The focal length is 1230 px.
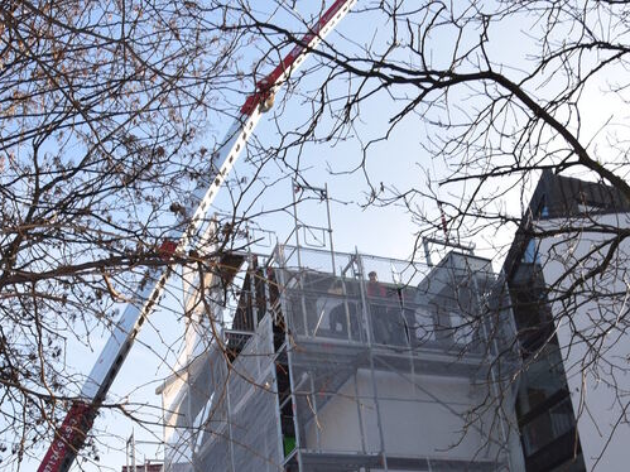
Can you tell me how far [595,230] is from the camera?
6410mm

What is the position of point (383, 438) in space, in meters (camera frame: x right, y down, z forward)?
(0.99, 2.95, 17.85)

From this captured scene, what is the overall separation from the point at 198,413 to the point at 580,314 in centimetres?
749

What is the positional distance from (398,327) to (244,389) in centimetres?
261

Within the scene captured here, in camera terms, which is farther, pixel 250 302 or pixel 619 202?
pixel 619 202

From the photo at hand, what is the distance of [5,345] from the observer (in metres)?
6.49

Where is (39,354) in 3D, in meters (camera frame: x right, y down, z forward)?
(-1.39, 0.60, 6.18)

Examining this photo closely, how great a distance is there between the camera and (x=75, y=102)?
5422mm

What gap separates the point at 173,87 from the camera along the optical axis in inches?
239

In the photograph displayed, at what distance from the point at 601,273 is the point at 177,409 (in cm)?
1637

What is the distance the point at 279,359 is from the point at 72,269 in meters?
13.5

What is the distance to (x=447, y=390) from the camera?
1947cm

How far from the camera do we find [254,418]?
18900 millimetres

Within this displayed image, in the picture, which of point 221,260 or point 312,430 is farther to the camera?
point 312,430

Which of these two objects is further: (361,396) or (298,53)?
(361,396)

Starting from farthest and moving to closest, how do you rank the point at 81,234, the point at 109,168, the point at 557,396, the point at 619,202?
the point at 557,396
the point at 619,202
the point at 109,168
the point at 81,234

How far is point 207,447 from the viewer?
20.0 metres

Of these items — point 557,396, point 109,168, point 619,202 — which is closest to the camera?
point 109,168

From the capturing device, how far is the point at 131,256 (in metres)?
5.28

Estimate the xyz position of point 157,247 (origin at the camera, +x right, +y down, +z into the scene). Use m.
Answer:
(-0.77, 0.06, 5.96)

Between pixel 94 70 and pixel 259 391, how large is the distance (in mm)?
12090

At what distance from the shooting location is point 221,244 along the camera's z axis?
5786mm

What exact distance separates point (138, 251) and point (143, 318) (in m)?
0.70
